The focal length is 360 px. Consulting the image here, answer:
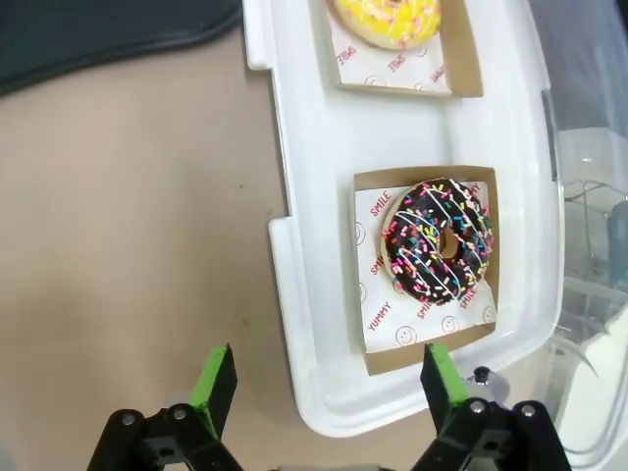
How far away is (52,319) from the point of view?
20.1 centimetres

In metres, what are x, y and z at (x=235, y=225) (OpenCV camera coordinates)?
(-0.053, -0.012, 0.235)

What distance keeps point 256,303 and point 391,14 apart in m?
0.230

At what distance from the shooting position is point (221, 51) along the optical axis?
0.710 ft

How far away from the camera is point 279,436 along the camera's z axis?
26.4 cm

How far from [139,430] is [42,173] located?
20.3 cm

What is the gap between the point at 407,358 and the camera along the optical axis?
0.255 m

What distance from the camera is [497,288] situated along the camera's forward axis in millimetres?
271

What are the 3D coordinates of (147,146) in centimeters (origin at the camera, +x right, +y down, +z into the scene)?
(-11.1, -6.4, 21.1)

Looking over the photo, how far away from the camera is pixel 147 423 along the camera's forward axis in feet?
0.281

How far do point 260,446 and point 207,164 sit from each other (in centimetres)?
22.8

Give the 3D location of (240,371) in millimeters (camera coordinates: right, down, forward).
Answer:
(-55, 96, 248)

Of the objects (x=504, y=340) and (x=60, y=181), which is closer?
(x=60, y=181)

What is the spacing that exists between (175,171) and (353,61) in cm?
15.2

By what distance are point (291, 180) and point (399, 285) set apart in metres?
0.106

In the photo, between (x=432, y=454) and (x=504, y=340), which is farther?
(x=504, y=340)

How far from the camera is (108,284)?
21.3cm

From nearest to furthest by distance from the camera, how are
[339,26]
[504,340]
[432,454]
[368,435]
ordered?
[432,454] → [339,26] → [368,435] → [504,340]

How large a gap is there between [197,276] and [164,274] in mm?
23

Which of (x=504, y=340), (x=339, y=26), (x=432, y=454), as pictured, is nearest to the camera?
(x=432, y=454)

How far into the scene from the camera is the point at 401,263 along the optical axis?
0.235 metres

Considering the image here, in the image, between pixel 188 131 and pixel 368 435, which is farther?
pixel 368 435

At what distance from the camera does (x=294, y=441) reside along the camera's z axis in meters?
0.269
